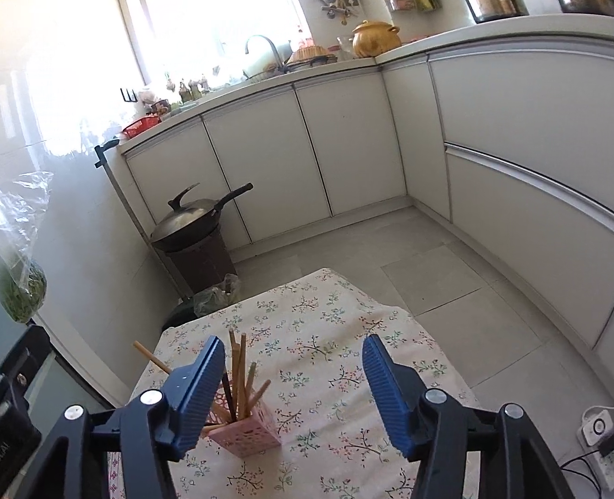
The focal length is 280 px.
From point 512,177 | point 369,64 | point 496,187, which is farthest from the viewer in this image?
point 369,64

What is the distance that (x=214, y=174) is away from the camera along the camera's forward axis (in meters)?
1.159

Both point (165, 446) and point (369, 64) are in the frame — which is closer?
point (165, 446)

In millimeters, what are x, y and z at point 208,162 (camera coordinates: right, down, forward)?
(-419, -383, 1131)

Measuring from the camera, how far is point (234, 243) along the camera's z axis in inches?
52.42

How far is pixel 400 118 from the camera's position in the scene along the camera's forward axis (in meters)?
1.103

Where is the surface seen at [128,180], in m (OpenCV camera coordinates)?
(-0.787, -0.325, 1.047)

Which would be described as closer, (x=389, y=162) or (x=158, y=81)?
(x=389, y=162)

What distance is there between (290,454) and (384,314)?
0.294 meters

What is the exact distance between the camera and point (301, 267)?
3.992 ft

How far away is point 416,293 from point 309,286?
0.453 m

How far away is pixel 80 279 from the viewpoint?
0.608 metres

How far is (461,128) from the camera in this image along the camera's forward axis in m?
0.732

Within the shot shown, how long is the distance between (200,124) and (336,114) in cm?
57.8

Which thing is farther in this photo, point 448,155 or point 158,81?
point 158,81

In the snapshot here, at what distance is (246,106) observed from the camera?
3.462ft

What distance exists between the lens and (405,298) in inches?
34.54

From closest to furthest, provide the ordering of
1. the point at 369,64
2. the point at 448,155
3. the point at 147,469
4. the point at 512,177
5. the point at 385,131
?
1. the point at 147,469
2. the point at 512,177
3. the point at 448,155
4. the point at 369,64
5. the point at 385,131

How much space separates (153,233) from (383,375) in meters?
1.084

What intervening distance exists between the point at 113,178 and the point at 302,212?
84.0 cm

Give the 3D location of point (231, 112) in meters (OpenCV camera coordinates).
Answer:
(-0.309, -0.581, 1.057)

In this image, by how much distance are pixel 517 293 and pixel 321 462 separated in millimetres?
802

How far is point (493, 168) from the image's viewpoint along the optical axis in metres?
0.660
